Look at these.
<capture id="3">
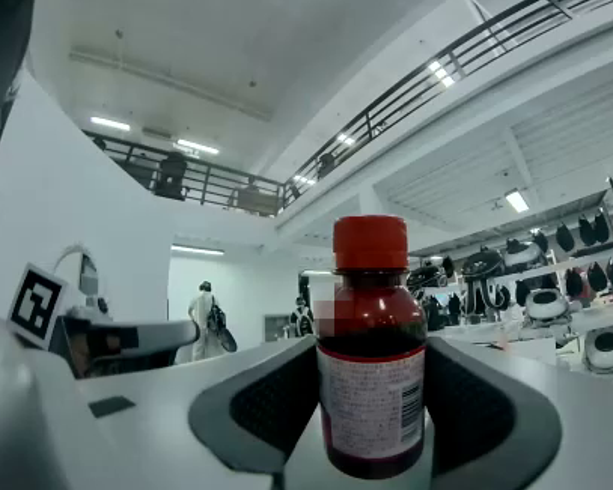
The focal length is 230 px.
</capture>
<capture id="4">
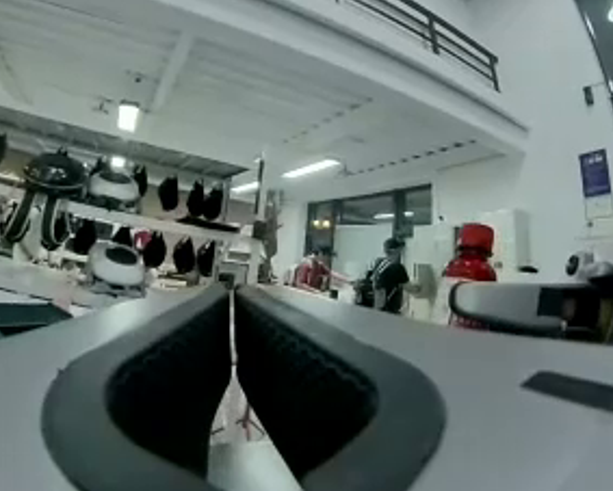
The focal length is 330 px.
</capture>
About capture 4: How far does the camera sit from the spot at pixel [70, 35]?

1.93m.

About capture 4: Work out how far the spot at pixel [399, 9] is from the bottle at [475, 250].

3.38m.

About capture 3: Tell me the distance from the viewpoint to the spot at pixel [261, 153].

6.61m.

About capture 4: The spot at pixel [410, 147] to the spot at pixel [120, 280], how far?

4.13m.

